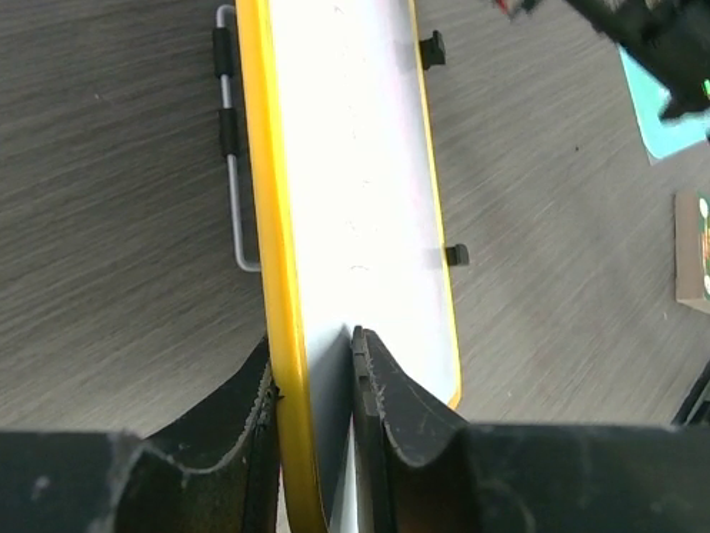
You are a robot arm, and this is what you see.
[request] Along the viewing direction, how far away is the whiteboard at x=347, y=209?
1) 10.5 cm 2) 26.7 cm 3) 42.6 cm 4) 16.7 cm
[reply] 4
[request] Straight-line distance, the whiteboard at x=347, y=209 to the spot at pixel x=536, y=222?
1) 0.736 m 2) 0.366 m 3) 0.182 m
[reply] 2
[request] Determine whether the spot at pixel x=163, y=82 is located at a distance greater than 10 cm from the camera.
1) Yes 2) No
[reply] 1
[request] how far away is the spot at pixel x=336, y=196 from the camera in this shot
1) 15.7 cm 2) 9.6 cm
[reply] 1
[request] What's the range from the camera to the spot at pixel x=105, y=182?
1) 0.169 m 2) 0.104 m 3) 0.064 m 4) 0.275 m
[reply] 4
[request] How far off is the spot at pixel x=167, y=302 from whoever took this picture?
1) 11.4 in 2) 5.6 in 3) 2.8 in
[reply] 1
